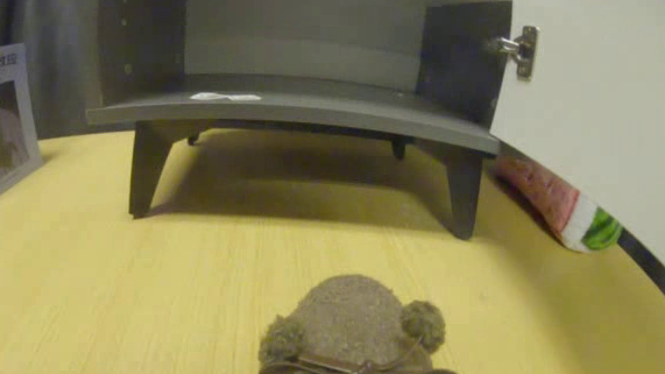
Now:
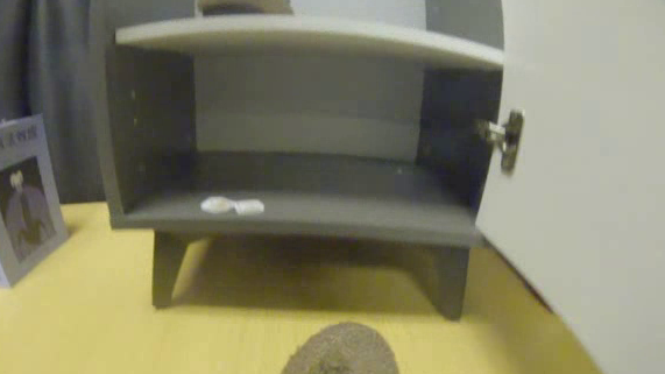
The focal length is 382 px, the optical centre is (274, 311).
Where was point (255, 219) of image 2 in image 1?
[251, 104]
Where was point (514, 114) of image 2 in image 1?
[527, 29]
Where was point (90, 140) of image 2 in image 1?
[71, 74]
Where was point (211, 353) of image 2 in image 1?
[194, 261]
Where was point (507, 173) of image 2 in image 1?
[524, 79]
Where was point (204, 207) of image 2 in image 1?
[194, 98]
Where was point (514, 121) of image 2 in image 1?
[528, 35]
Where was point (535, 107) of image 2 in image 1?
[549, 21]
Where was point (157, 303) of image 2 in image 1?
[134, 211]
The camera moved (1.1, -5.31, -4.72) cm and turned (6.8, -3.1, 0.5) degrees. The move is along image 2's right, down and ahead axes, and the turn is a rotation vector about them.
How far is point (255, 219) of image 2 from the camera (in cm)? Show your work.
In image 1: (251, 104)
Lens distortion: too large to triangulate
Estimated depth: about 31.1 cm
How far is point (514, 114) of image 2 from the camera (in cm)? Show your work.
In image 1: (527, 29)
Lens distortion: too large to triangulate
Estimated depth: about 22.1 cm
